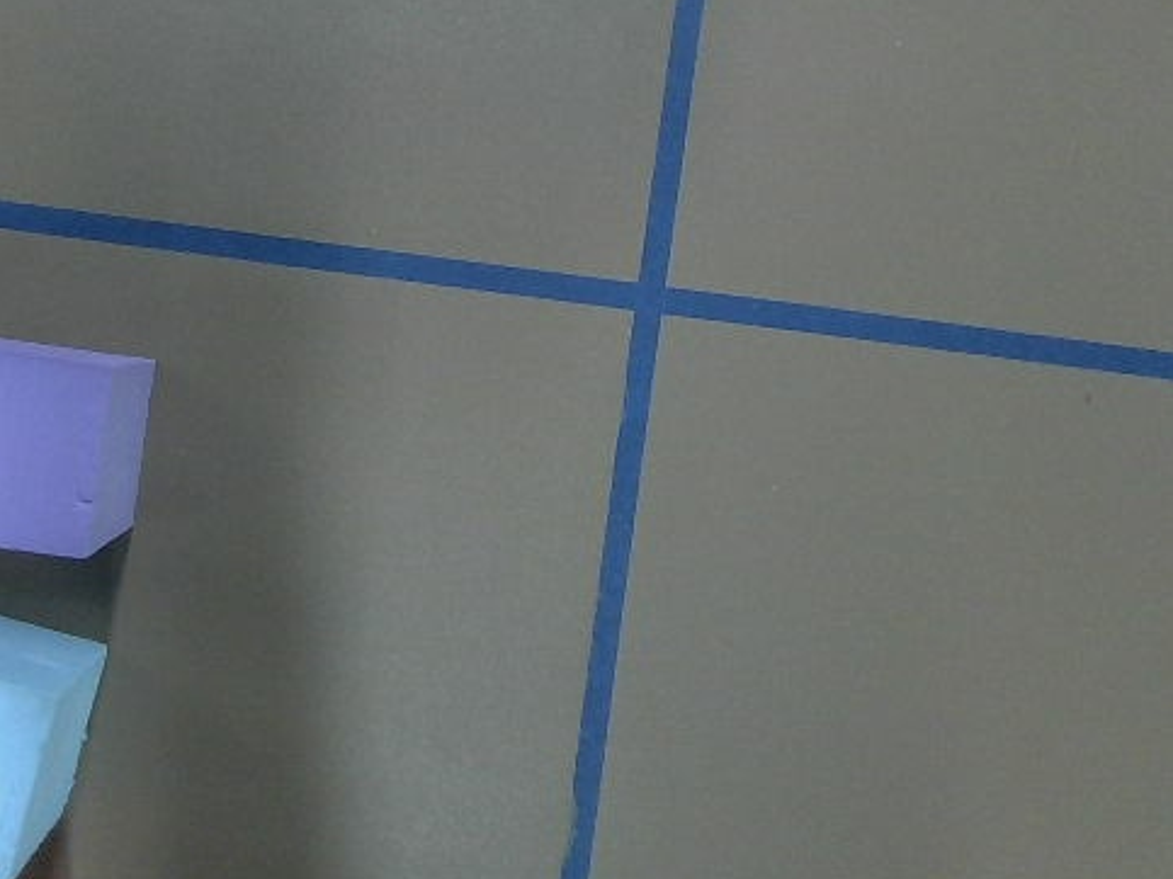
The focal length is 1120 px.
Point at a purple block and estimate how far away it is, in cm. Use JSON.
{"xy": [20, 447], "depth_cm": 34.1}
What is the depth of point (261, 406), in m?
0.40
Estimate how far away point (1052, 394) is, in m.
0.40
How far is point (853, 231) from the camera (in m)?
0.40
